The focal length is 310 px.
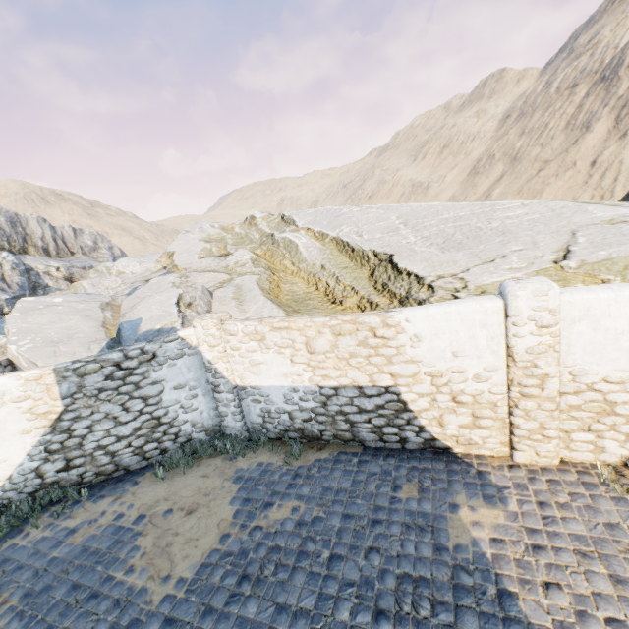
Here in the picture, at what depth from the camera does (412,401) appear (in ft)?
20.3

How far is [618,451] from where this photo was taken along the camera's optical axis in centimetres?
520

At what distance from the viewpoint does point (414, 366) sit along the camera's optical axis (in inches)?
235

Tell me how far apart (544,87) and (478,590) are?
75545 mm

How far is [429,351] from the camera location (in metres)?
5.77

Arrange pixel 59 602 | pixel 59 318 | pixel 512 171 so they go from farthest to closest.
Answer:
pixel 512 171 > pixel 59 318 > pixel 59 602

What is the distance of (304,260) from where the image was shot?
11.8 meters

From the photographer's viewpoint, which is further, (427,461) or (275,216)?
(275,216)

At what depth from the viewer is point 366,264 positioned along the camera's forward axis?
1041 centimetres

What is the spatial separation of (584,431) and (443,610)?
3.69m

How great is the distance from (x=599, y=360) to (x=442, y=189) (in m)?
58.6

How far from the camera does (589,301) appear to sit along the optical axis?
4723mm

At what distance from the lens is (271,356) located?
701cm

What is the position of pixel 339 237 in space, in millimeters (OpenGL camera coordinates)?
(920, 2833, -11547)

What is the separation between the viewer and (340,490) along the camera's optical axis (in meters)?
5.84

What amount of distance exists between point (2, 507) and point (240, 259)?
9.80 meters

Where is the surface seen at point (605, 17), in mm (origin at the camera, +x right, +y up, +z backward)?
(47689, 48654, -51469)

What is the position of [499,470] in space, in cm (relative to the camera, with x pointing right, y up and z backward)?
(330, -278, -561)

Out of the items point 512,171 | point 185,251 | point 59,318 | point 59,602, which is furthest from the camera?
point 512,171

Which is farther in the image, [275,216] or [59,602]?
[275,216]

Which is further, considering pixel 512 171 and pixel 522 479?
pixel 512 171

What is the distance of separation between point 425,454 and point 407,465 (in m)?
0.47

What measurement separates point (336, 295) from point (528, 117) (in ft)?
194
